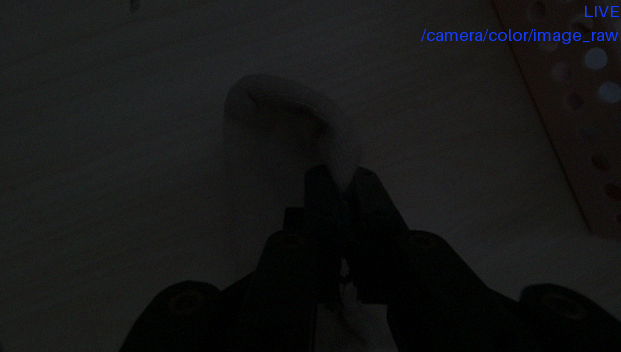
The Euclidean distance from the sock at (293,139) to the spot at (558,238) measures 15.1 centimetres.
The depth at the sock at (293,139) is 13.4 centimetres.
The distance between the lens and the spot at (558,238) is 16.7 centimetres.
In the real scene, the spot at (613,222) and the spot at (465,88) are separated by 9.4 centimetres, point to point.
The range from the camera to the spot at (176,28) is 15.0 centimetres.
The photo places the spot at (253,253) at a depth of 13.8 centimetres.
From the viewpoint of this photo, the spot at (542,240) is 16.6 centimetres away.
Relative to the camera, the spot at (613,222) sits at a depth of 15.0 centimetres.
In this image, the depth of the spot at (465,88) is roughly 16.4 centimetres.
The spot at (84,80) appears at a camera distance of 14.5 centimetres.
